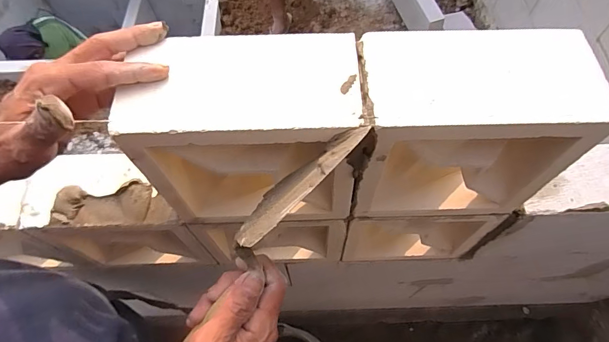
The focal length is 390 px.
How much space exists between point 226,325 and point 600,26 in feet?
4.034

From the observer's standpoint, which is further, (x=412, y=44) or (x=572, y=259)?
(x=572, y=259)

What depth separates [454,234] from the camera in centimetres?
53.6

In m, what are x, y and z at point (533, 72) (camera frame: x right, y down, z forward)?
(0.191, -0.083, 0.316)

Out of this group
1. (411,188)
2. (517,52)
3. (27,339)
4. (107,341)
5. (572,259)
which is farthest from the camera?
(572,259)

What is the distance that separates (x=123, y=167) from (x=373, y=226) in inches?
14.37

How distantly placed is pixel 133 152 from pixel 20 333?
0.506ft

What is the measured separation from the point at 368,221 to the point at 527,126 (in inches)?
9.01

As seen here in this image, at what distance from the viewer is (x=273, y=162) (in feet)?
1.187

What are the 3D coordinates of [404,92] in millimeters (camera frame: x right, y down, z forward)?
(81, -64, 310)

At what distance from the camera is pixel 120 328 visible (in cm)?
39.4

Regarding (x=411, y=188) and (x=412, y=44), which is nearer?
(x=412, y=44)

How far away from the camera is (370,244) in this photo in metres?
0.615

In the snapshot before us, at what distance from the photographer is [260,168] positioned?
1.200 feet

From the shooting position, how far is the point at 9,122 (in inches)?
11.31

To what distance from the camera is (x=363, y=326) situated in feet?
3.981

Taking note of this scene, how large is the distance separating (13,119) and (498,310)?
1.222 m

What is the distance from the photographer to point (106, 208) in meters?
0.486

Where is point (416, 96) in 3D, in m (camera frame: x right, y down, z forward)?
(0.090, -0.060, 0.307)

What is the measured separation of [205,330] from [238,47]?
0.783 feet

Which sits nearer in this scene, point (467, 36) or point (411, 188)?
point (467, 36)

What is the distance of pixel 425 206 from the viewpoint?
449 mm

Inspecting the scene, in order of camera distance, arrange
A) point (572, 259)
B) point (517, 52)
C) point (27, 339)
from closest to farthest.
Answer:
1. point (27, 339)
2. point (517, 52)
3. point (572, 259)
